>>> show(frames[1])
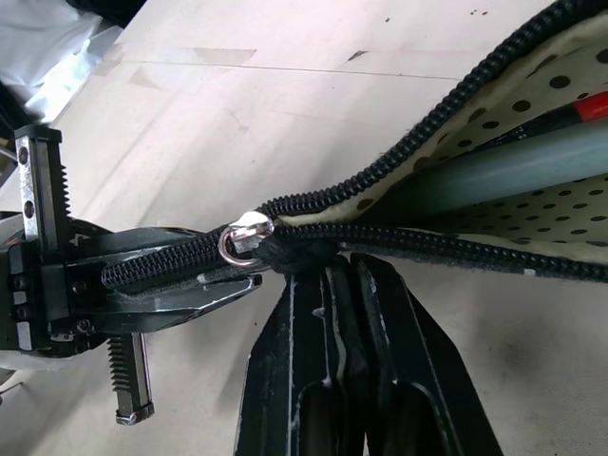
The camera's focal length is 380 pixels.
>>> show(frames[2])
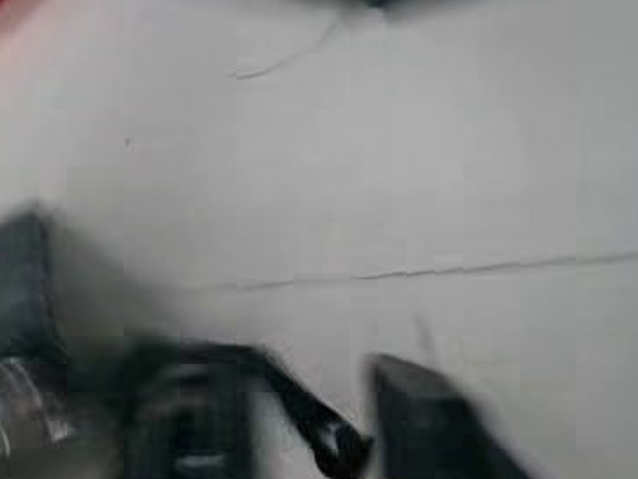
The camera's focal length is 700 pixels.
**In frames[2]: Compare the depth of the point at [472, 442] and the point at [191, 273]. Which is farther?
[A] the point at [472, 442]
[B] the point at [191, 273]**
[B] the point at [191, 273]

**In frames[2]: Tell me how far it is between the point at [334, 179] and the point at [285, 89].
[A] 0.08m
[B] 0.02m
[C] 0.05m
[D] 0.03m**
[C] 0.05m

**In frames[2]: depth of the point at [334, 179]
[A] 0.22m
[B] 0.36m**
[A] 0.22m

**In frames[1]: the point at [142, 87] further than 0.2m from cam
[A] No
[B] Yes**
[B] Yes

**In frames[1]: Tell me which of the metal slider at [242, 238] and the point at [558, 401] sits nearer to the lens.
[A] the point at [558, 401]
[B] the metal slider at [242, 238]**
[B] the metal slider at [242, 238]

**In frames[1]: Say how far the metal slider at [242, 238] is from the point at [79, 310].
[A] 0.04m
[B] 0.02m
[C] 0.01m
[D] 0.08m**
[D] 0.08m

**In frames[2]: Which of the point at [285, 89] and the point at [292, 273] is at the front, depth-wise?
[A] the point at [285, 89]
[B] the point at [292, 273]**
[B] the point at [292, 273]

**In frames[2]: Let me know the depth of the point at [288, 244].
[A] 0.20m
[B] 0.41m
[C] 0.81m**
[A] 0.20m

